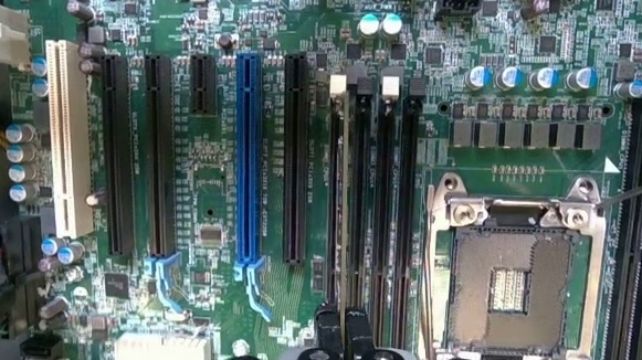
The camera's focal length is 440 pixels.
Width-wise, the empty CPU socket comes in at 5 centimeters.
